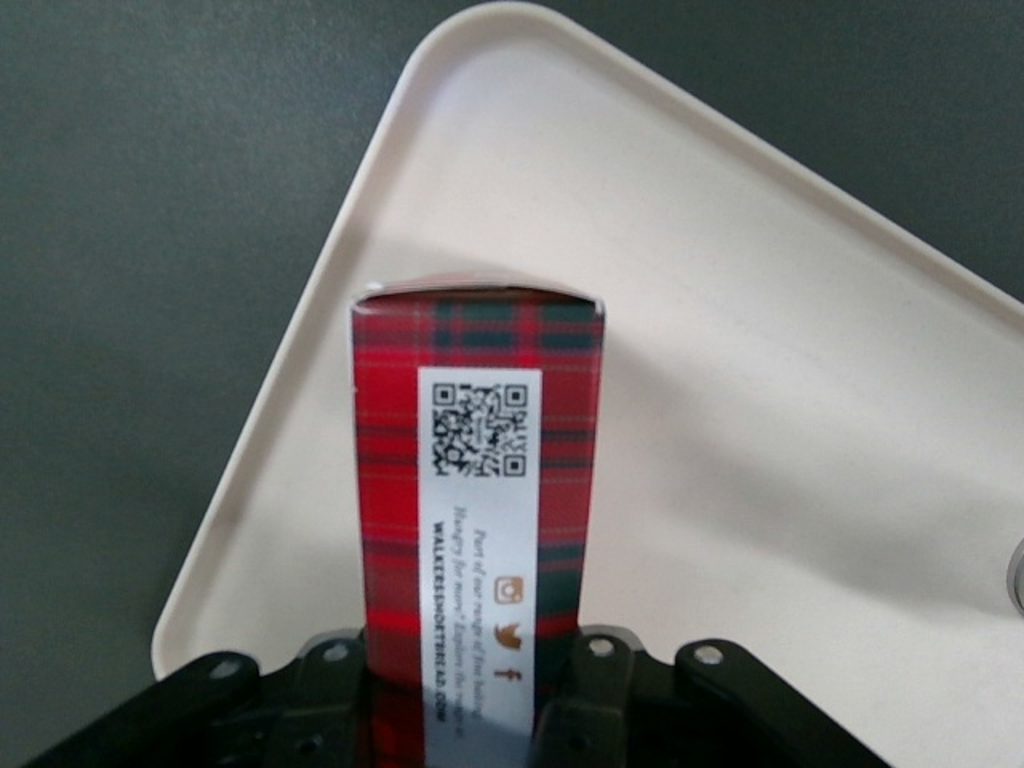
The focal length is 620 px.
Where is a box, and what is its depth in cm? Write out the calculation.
Position in the image: (477, 482)
Edges: (360, 521), (586, 521)
Size in the image = 586 - 360 = 226 px
Real size: about 3.9 cm
Depth = focal length * real size / size in the image = 620 * 3.9 / 226 = 10.7 cm
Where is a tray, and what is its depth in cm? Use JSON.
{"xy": [736, 416], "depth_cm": 21.9}
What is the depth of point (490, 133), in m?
0.191
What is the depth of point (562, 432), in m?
0.104
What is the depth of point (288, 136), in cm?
18.8
